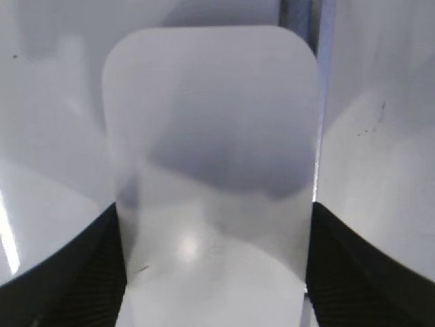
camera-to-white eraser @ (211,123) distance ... 4.0 in
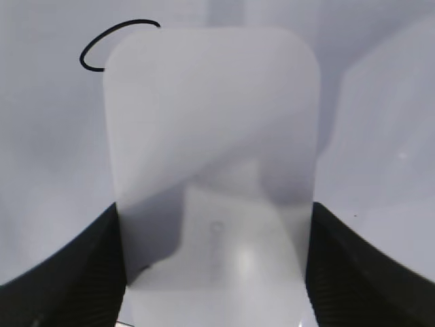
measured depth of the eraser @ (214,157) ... 4.0 in
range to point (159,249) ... 4.2 in
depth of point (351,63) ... 7.6 in
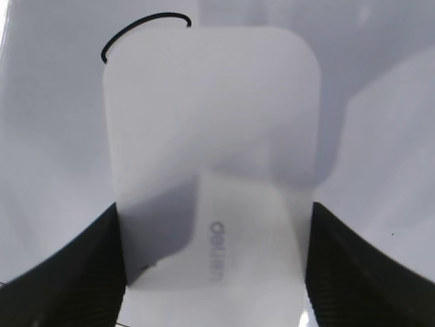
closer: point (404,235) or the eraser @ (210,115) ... the eraser @ (210,115)
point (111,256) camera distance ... 3.8 in
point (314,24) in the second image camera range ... 7.4 in
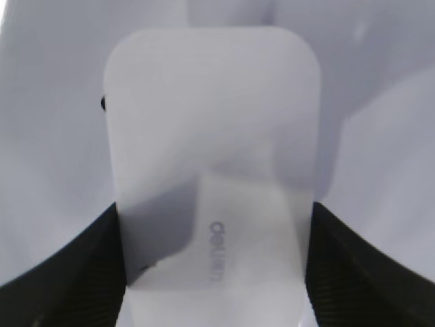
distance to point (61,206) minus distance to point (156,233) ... 3.5 in
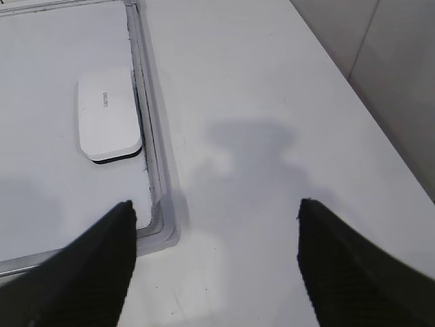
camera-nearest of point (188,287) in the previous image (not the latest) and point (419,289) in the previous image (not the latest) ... point (419,289) in the previous image (not the latest)
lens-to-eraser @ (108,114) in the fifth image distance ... 14.2 in
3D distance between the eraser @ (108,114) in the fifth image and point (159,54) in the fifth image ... 6.0 in
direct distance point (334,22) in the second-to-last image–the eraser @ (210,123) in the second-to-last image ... 3.8 in
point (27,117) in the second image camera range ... 7.9 in
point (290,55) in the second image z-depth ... 3.8 in
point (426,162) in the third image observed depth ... 7.5 in
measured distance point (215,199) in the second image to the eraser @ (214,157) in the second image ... 0.5 in
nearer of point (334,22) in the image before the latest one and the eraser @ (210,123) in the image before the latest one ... the eraser @ (210,123) in the image before the latest one
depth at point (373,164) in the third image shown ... 7.6 in
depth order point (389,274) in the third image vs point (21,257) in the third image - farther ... point (21,257) in the third image
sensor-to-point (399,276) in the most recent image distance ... 2.9 in
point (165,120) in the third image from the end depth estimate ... 3.9 in
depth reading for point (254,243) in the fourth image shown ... 4.3 in
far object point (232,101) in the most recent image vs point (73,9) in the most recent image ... point (73,9) in the most recent image
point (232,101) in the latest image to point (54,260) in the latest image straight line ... 13.9 in
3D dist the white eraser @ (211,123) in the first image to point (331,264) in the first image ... 2.0 in
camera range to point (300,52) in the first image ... 3.9 in
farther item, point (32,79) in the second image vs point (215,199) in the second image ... point (32,79) in the second image
